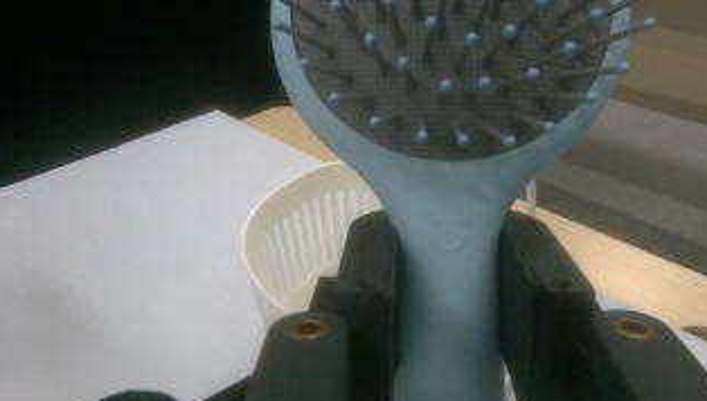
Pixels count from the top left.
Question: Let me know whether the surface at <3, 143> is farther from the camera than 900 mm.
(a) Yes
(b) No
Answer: (b)

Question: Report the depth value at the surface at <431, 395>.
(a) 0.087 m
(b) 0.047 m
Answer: (a)

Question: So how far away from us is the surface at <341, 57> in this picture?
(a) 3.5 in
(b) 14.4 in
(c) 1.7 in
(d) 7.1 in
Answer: (a)

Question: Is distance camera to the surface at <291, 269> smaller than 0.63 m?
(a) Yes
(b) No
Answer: (a)

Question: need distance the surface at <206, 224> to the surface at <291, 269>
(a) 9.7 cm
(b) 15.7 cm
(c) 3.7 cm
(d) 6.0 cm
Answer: (b)

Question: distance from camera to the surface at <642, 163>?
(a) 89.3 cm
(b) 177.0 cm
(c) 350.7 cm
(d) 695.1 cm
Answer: (b)

